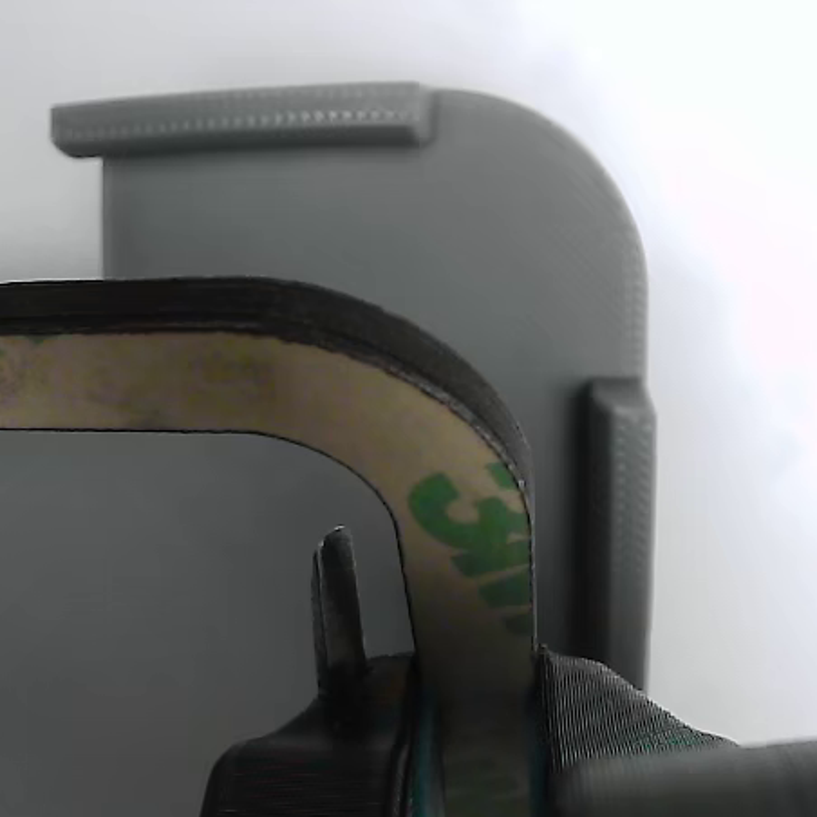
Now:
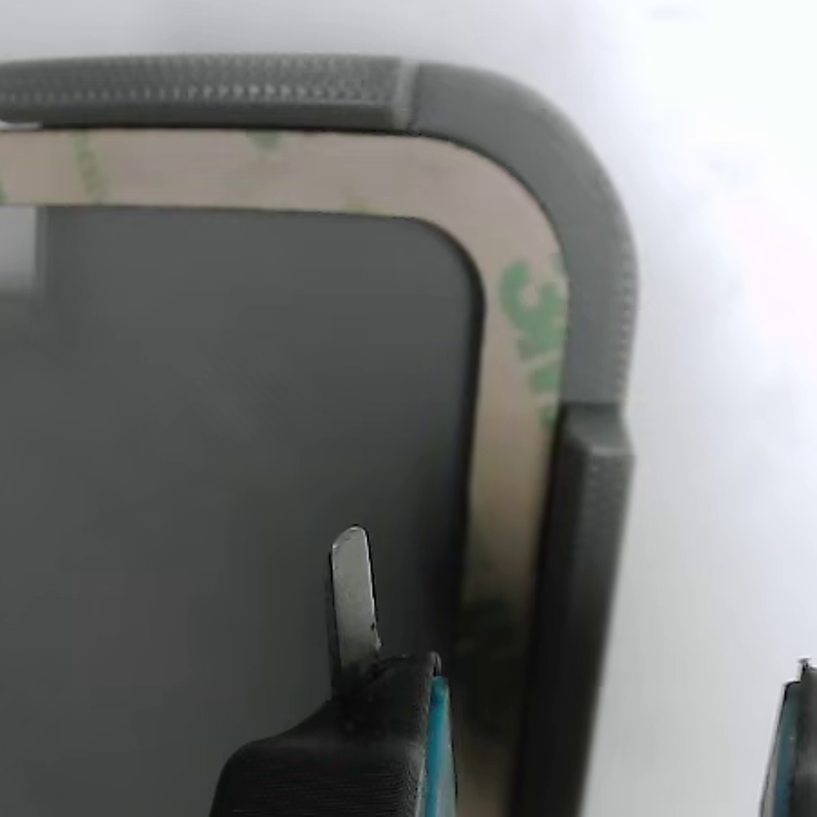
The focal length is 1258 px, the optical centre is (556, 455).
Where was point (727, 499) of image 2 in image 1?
[751, 479]
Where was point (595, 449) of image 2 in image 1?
[619, 409]
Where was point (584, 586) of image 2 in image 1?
[615, 538]
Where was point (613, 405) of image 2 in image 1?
[634, 378]
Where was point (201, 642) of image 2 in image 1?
[272, 627]
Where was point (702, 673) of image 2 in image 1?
[741, 646]
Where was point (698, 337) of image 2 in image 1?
[712, 329]
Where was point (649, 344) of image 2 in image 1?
[668, 339]
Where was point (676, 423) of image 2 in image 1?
[699, 411]
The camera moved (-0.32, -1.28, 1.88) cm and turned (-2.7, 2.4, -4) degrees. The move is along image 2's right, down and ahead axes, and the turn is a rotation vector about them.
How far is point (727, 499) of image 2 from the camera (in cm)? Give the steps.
In image 1: (751, 479)
Lens distortion: small
With the camera's turn undone = (751, 479) rotated by (2.7, -2.4, 4) degrees = (697, 431)
Disparity in y = 431 - 499 = -68 px
Pixels from centre = 431 - 455 = -24 px
Depth = (focal length * move down - pixels from centre * move ahead) / disparity = (1258 * (-1.28) - (-24) * 1.88) / (-68) = (-1610.24 - (-45.12)) / (-68) = -1565.12 / (-68) = 23.0 cm
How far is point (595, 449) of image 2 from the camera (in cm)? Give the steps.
In image 1: (619, 409)
Lens distortion: small
With the camera's turn undone = (619, 409) rotated by (2.7, -2.4, 4) degrees = (572, 352)
Disparity in y = 352 - 449 = -97 px
Pixels from centre = 352 - 455 = -103 px
Depth = (focal length * move down - pixels from centre * move ahead) / disparity = (1258 * (-1.28) - (-103) * 1.88) / (-97) = (-1610.24 - (-193.64)) / (-97) = -1416.6 / (-97) = 14.6 cm
